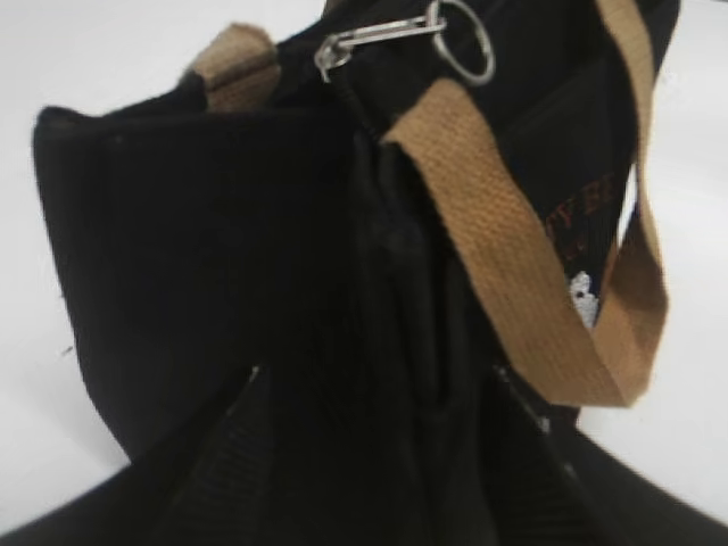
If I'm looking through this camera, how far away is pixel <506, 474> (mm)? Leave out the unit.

99

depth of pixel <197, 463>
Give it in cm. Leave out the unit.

7.9

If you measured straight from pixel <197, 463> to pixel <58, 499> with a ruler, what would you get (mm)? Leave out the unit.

131

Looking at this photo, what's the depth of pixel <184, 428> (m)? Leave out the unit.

0.089

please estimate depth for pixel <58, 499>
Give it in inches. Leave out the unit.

7.0

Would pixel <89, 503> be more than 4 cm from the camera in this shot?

yep

